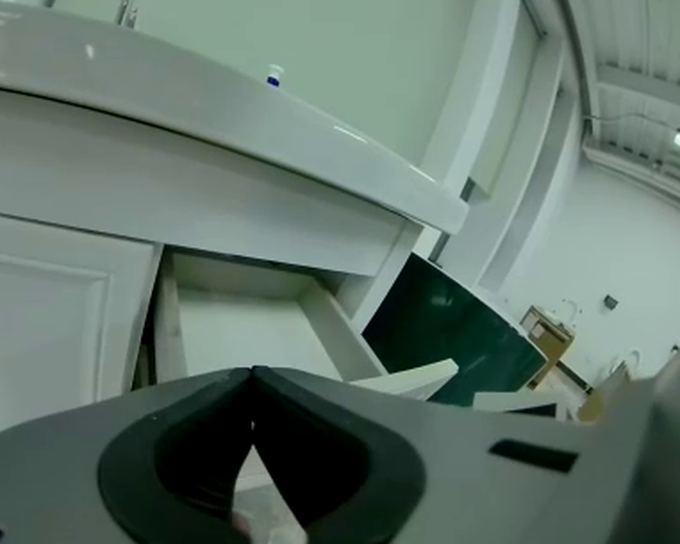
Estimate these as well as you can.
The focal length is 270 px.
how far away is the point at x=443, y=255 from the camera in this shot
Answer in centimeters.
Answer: 215.6
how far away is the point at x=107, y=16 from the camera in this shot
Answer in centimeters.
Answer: 23.0
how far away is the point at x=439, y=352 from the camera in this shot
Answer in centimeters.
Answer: 57.0
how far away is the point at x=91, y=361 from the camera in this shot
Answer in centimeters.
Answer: 19.2
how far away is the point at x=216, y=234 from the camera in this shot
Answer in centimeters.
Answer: 21.1
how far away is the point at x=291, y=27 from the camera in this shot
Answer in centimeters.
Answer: 61.9
